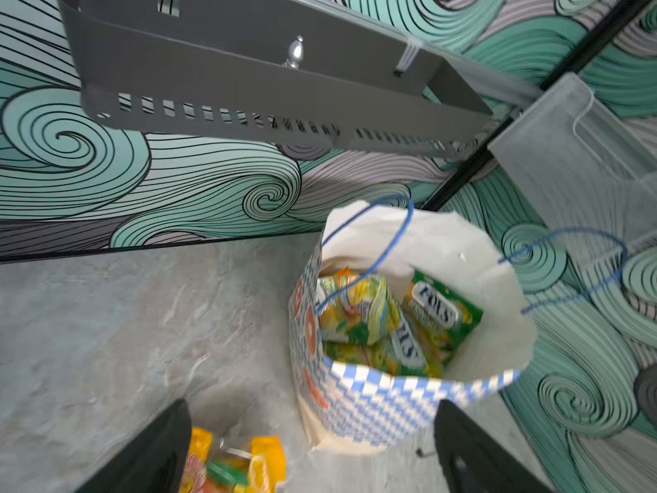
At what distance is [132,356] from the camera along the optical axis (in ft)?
1.256

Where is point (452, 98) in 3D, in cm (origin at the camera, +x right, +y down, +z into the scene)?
(16.4, -18.4, 38.6)

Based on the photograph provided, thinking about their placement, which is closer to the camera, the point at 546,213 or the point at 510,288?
the point at 510,288

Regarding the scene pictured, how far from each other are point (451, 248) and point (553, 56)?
1.290 ft

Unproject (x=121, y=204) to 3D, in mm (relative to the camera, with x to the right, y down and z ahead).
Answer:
(-329, -61, 419)

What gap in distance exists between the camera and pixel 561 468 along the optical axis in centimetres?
61.8

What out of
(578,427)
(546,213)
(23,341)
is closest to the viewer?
(23,341)

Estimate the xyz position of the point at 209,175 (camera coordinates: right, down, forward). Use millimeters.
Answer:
(-198, -109, 448)

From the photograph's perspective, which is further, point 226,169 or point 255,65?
point 226,169

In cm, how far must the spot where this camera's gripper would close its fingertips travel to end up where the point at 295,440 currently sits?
39.6

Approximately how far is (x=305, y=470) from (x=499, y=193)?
0.671 m

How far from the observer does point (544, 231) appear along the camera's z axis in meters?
0.615

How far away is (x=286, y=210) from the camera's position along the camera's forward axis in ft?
1.968

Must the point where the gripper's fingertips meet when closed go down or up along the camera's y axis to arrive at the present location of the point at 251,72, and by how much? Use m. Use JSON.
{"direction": "up", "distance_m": 0.163}

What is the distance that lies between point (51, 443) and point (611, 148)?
86.9 centimetres

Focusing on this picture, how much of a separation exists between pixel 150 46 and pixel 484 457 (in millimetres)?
223

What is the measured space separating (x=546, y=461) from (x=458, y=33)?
82.6 cm

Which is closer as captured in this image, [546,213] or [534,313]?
[546,213]

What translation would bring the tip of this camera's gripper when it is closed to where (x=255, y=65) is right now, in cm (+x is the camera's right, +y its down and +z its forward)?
(-4.2, -16.5, 9.1)

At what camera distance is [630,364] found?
0.525 metres

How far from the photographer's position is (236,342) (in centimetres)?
45.6

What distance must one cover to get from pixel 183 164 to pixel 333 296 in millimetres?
294

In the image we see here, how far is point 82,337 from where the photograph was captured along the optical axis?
1.214 feet

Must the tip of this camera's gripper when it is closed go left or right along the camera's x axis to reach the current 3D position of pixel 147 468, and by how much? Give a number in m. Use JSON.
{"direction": "left", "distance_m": 0.038}

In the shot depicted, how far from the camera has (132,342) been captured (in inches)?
15.46

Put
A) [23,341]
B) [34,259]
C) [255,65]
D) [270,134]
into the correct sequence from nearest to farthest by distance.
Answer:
[255,65]
[270,134]
[23,341]
[34,259]

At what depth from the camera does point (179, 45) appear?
0.517ft
